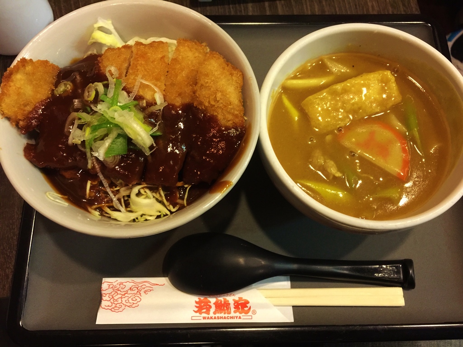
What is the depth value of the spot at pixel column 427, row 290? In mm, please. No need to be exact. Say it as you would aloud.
Two hundred seventy-one millimetres
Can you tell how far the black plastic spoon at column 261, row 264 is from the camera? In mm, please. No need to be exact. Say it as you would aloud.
Two hundred fifty-seven millimetres
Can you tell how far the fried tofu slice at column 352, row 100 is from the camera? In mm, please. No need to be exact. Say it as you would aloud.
Two hundred sixty-two millimetres
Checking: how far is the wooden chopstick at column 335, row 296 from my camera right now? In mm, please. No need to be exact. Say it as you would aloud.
Two hundred sixty-three millimetres
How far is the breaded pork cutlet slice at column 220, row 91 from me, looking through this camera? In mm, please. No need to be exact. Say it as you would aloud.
Two hundred forty-four millimetres
